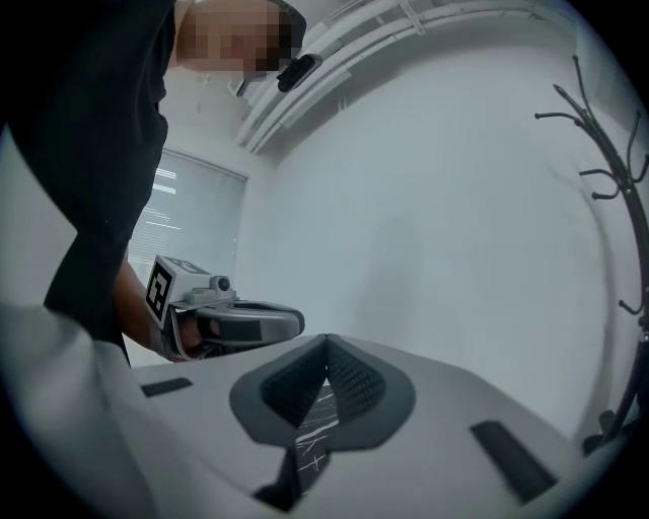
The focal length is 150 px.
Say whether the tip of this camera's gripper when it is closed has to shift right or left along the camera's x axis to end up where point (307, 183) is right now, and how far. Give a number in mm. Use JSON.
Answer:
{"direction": "left", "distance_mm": 147}

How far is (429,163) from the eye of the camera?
0.57m

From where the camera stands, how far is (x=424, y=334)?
20.36 inches

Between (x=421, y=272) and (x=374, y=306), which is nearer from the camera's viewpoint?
(x=421, y=272)

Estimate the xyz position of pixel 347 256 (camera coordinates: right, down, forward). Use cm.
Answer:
(11.4, -1.0, 82.9)

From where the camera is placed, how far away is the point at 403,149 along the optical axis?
0.66 m

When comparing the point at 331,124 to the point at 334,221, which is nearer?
the point at 334,221

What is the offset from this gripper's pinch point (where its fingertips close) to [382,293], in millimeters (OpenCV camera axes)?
(265, 106, 561)

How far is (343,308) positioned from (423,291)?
0.41 meters

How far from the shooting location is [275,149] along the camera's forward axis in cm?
172.7

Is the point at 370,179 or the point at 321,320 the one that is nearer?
the point at 370,179

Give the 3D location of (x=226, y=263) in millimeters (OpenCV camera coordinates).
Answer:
(-986, 41, 1354)

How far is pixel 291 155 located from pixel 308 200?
818 mm

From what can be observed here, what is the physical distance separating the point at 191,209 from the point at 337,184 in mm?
1390

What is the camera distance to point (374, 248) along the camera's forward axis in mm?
724

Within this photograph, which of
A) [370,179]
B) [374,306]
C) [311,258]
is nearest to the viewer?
[374,306]

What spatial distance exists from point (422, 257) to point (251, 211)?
64.73 inches

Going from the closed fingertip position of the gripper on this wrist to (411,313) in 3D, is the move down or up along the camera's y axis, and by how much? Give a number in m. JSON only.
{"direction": "down", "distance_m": 0.175}

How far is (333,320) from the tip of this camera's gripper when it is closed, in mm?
790

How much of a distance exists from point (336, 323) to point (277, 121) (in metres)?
1.90

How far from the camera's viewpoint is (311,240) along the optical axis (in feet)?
3.44

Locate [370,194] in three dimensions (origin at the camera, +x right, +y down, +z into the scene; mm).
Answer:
(239, -351, 774)

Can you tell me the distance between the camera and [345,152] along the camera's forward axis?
0.94 meters

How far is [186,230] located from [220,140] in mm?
1136

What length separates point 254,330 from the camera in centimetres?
11.2

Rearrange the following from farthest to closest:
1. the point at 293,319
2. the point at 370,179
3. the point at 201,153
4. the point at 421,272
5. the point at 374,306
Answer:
1. the point at 201,153
2. the point at 370,179
3. the point at 374,306
4. the point at 421,272
5. the point at 293,319

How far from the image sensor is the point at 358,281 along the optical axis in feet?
2.50
